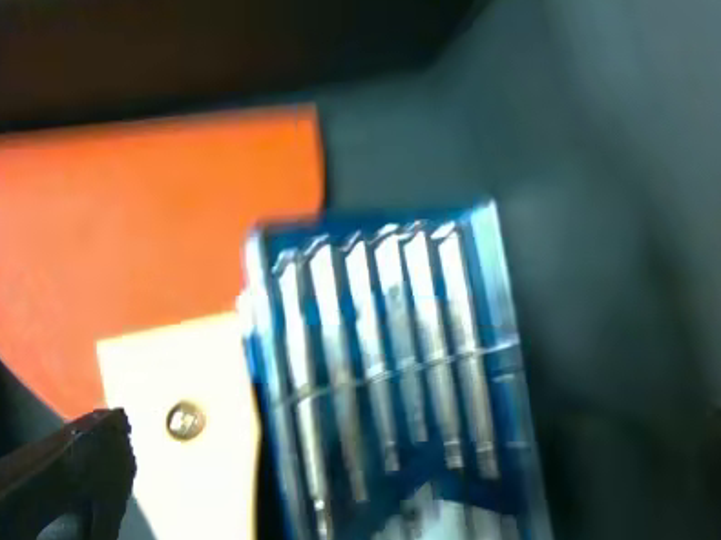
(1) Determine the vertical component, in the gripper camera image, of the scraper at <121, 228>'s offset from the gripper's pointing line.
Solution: up by 6 mm
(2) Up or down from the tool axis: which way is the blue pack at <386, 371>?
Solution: down
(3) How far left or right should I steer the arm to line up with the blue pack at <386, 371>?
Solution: left by 7 mm
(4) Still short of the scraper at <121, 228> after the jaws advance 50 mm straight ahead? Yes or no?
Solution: yes
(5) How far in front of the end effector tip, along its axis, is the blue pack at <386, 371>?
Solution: 74 mm
